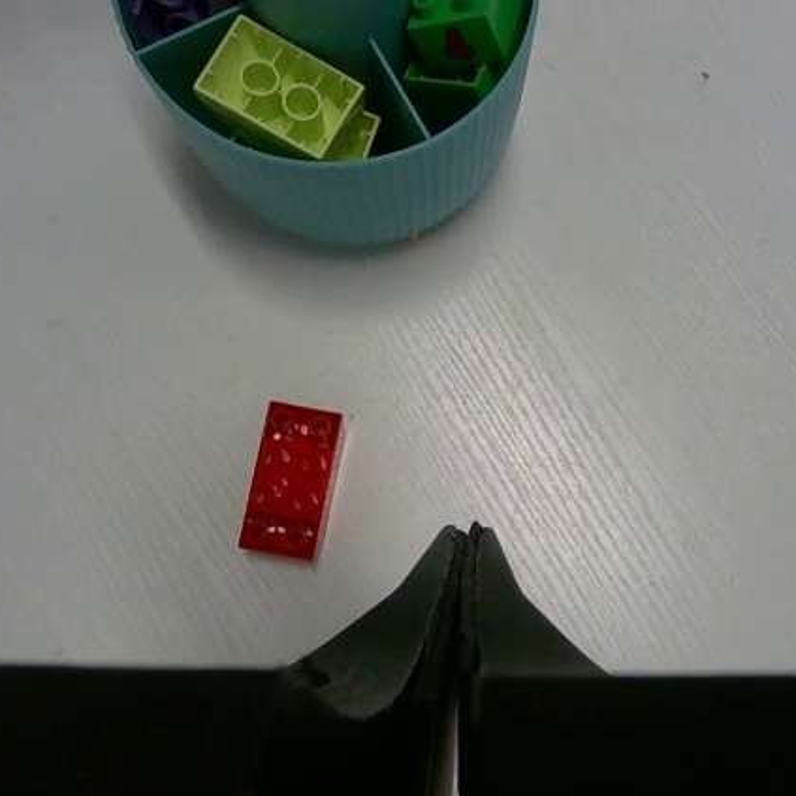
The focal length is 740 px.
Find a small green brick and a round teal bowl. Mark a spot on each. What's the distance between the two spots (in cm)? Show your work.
Small green brick: pixel (454, 32), depth ~ 25.1 cm
Round teal bowl: pixel (382, 198), depth ~ 27.4 cm
Gap in the image plane ~ 5.7 cm
Depth gap = 27.4 - 25.1 = 2.3 cm
Distance = sqrt(gap in the image plane**2 + depth gap**2) = sqrt(5.7**2 + 2.3**2) = 6.1 cm
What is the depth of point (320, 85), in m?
0.254
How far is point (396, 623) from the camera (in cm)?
9.4
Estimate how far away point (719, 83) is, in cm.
36.0
